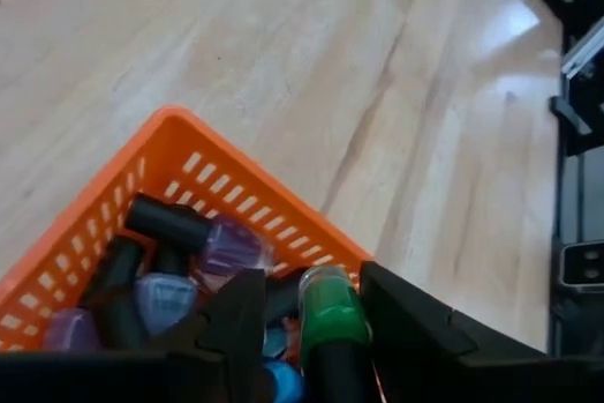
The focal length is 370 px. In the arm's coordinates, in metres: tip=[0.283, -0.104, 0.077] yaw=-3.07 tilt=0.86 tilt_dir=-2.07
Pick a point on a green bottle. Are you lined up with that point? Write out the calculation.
Green bottle: pixel (331, 311)
Spot straight below the gripper: (310, 274)
Error right in the image ≈ -0.010 m, after correcting for the viewing angle (in raw pixels, the point is right of the landing spot)
Error up in the image ≈ -0.012 m
Image right, in the arm's axes = (cos(yaw), sin(yaw)) = (cos(-3.07), sin(-3.07)) = (-0.997, -0.072)
Image up, in the arm's axes = (-sin(yaw), cos(yaw)) = (0.072, -0.997)
Move = error right × image right + error up × image up = -0.010 × (-0.997, -0.072) + (-0.012) × (0.072, -0.997) = (0.009, 0.013) m
Target = tip + move = (0.283, -0.104) + (0.009, 0.013) = (0.292, -0.091) m
Distance to move = √(0.009² + 0.013²) = 0.016 m
Lined up (within 0.02 m)? 0.016 < 0.02, so yes
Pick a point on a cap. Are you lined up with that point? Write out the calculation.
Cap: pixel (166, 222)
Spot straight below the gripper: (310, 274)
Error right in the image ≈ -0.030 m
Error up in the image ≈ 0.025 m
Image right, in the arm's axes = (cos(yaw), sin(yaw)) = (cos(-3.07), sin(-3.07)) = (-0.997, -0.072)
Image up, in the arm's axes = (-sin(yaw), cos(yaw)) = (0.072, -0.997)
Move = error right × image right + error up × image up = -0.030 × (-0.997, -0.072) + 0.025 × (0.072, -0.997) = (0.032, -0.023) m
Target = tip + move = (0.283, -0.104) + (0.032, -0.023) = (0.315, -0.127) m
Distance to move = √(0.032² + (-0.023)²) = 0.039 m
Lined up (within 0.02 m)? 0.039 ≥ 0.02, so no
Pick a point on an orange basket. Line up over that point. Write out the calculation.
Orange basket: pixel (176, 164)
Spot straight below the gripper: (310, 274)
Error right in the image ≈ -0.031 m
Error up in the image ≈ 0.045 m
Image right, in the arm's axes = (cos(yaw), sin(yaw)) = (cos(-3.07), sin(-3.07)) = (-0.997, -0.072)
Image up, in the arm's axes = (-sin(yaw), cos(yaw)) = (0.072, -0.997)
Move = error right × image right + error up × image up = -0.031 × (-0.997, -0.072) + 0.045 × (0.072, -0.997) = (0.034, -0.043) m
Target = tip + move = (0.283, -0.104) + (0.034, -0.043) = (0.317, -0.147) m
Distance to move = √(0.034² + (-0.043)²) = 0.055 m
Lined up before the move (within 0.02 m)? 0.055 ≥ 0.02, so no
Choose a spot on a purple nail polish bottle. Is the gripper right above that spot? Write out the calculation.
Purple nail polish bottle: pixel (72, 336)
Spot straight below the gripper: (310, 274)
Error right in the image ≈ -0.056 m
Error up in the image ≈ -0.017 m
Image right, in the arm's axes = (cos(yaw), sin(yaw)) = (cos(-3.07), sin(-3.07)) = (-0.997, -0.072)
Image up, in the arm's axes = (-sin(yaw), cos(yaw)) = (0.072, -0.997)
Move = error right × image right + error up × image up = -0.056 × (-0.997, -0.072) + (-0.017) × (0.072, -0.997) = (0.055, 0.021) m
Target = tip + move = (0.283, -0.104) + (0.055, 0.021) = (0.338, -0.083) m
Distance to move = √(0.055² + 0.021²) = 0.059 m
Lined up (within 0.02 m)? 0.059 ≥ 0.02, so no
